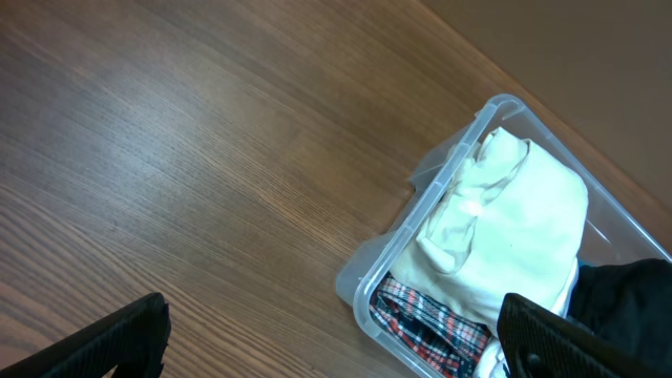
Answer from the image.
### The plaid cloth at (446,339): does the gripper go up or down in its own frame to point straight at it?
Down.

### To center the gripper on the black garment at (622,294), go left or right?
Right.

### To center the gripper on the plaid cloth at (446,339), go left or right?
Right.

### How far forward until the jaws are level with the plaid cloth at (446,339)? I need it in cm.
17.5cm.

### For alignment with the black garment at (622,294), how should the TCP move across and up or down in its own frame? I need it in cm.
Right: 29.5cm / down: 17.9cm.

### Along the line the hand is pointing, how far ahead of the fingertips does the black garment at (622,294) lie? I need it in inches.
7.7in.

